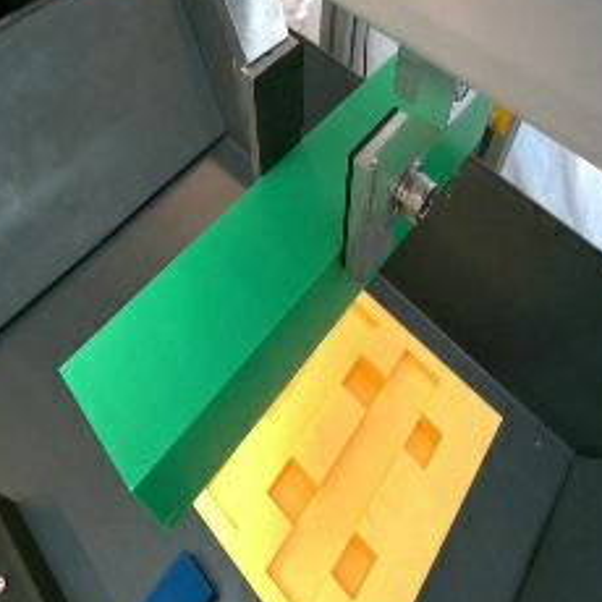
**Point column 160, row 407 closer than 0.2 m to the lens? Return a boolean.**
true

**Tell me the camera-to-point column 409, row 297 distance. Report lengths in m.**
0.491 m

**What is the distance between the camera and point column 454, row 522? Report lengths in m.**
0.393 m

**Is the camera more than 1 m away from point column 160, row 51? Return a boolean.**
false

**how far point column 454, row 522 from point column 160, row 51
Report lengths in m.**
0.557 m

